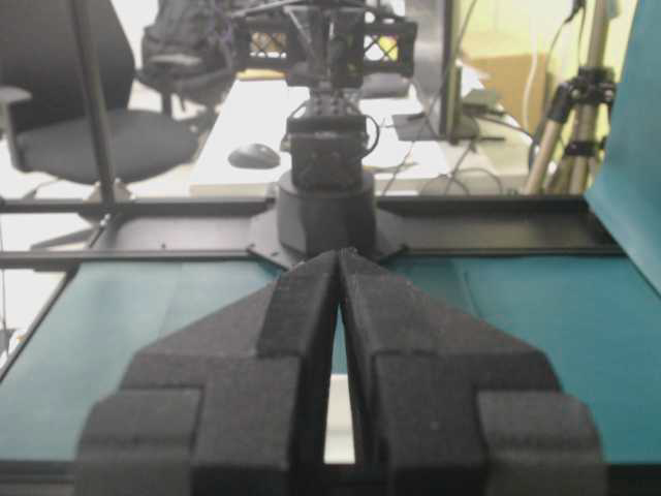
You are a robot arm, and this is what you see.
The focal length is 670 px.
camera depth of the spot at (525, 80) (mm)	2610
3D distance between the spot at (525, 80) and the spot at (190, 34) (mm)	1494
the spot at (61, 394) distance from lens (mm)	595
